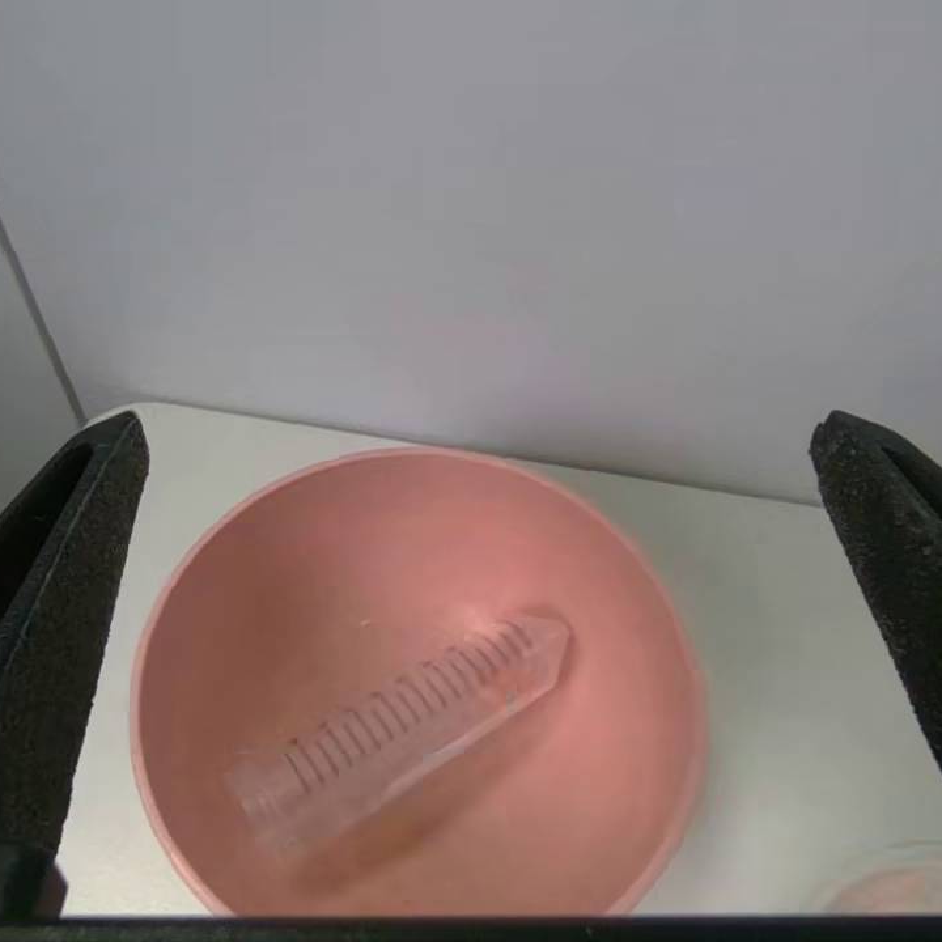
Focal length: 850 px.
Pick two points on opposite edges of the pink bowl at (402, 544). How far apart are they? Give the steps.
Real size ≈ 14.7 cm
Edge pixels: (133, 683), (701, 680)
Size in the image = √((701 − 133)² + (683 − 680)²) = 568 px
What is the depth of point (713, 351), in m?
0.30
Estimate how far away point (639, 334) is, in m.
0.30
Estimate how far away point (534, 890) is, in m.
0.23
